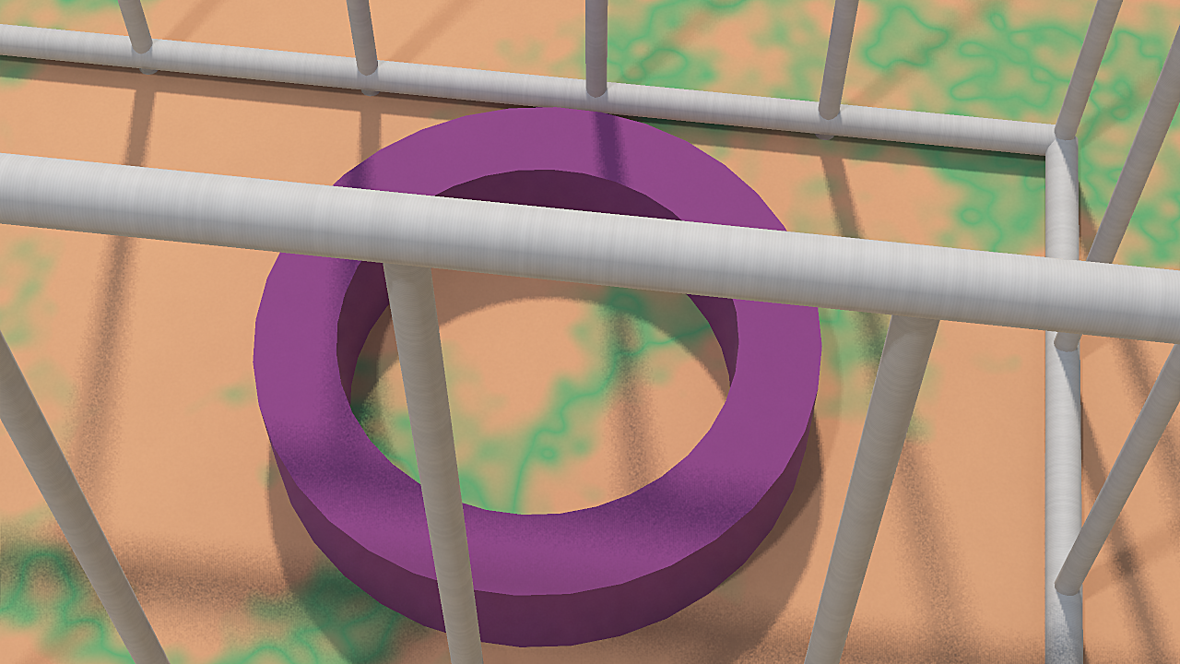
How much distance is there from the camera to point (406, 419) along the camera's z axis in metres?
0.382

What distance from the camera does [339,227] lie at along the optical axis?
0.181 metres

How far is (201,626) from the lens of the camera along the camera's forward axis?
0.359 meters

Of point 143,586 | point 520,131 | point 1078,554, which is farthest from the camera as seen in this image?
point 520,131

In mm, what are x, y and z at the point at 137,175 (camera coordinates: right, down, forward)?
(-43, -15, 184)

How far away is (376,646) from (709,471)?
7.0cm

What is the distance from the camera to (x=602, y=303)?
15.57 inches

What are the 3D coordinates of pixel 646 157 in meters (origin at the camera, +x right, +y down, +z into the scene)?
(0.011, -0.035, 0.385)

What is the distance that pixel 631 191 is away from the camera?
38.2cm

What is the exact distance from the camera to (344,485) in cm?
34.7

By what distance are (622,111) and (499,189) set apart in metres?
0.042

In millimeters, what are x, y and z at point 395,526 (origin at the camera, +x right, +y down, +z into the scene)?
(-35, 35, 343)

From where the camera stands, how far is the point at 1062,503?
363mm

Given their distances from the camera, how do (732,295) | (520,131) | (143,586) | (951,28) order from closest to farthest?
1. (732,295)
2. (143,586)
3. (520,131)
4. (951,28)

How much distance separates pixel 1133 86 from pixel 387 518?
0.643ft

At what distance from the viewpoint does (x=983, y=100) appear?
0.422 meters

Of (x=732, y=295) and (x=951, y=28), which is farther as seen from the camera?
(x=951, y=28)

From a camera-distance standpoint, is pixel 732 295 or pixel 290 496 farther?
pixel 290 496

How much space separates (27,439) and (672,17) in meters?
0.238

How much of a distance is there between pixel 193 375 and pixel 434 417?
0.185 meters

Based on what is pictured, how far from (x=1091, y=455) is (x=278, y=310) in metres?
0.160

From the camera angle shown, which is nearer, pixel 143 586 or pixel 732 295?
pixel 732 295

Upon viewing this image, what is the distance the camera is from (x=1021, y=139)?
40.8 cm
